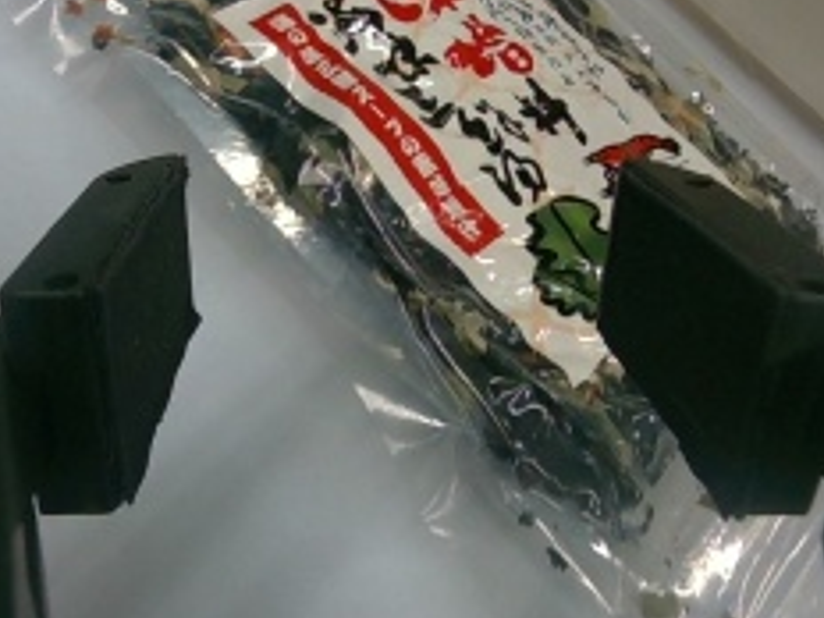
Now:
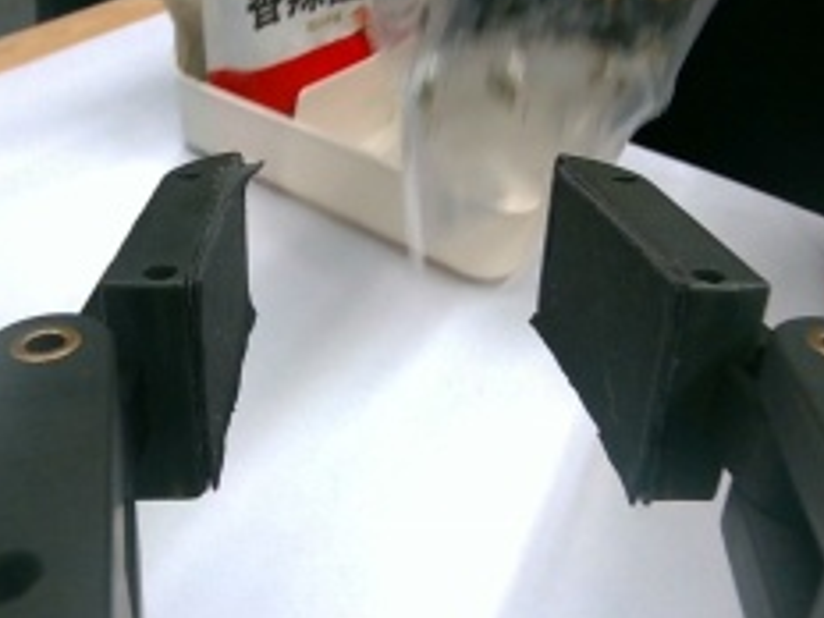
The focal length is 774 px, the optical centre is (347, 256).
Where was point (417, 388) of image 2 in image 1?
hidden
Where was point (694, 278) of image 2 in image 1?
on the gripper
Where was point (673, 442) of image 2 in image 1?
on the gripper
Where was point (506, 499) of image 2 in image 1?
out of view
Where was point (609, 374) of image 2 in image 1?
on the gripper
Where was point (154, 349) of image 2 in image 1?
on the gripper
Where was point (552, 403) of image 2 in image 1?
out of view
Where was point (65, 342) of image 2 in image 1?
on the gripper
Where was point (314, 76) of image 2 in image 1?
out of view
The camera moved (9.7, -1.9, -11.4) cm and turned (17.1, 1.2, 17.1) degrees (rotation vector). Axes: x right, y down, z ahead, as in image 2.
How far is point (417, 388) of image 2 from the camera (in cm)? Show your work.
Same point in image 1: hidden, so can't triangulate
Estimated depth ≈ 33.2 cm
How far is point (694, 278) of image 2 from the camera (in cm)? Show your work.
Same point in image 1: it moves with the camera, so can't triangulate
Estimated depth ≈ 7.6 cm
